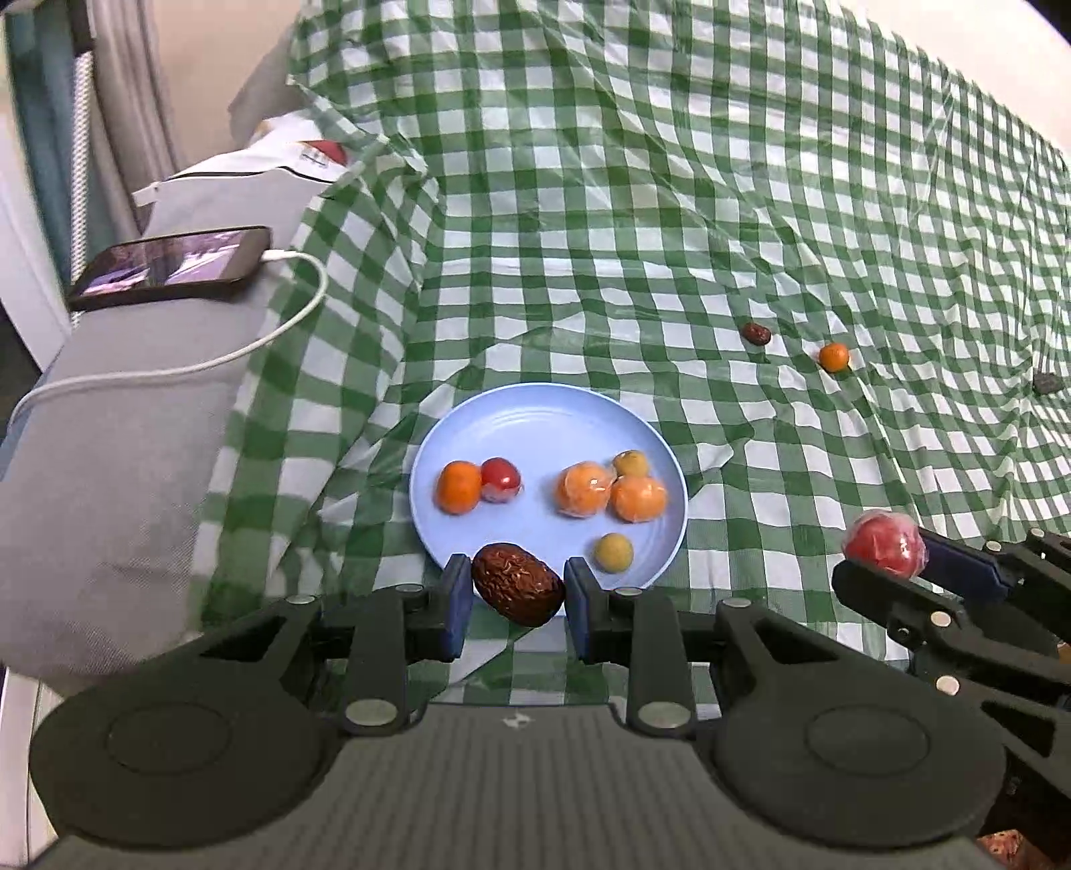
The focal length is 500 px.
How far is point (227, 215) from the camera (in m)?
0.339
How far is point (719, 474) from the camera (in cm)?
38.8
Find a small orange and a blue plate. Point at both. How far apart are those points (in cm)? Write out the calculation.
Small orange: pixel (459, 481), depth ≈ 33.7 cm
Blue plate: pixel (544, 427), depth ≈ 40.4 cm
Gap across the image ≈ 7.2 cm
Depth gap = 40.4 - 33.7 = 6.7 cm
Distance = sqrt(gap across the image^2 + depth gap^2) = sqrt(7.2^2 + 6.7^2) = 9.8 cm
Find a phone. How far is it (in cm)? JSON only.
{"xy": [213, 264], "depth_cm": 27.1}
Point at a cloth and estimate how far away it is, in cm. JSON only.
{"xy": [578, 191], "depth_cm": 57.4}
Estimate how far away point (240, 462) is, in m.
0.246
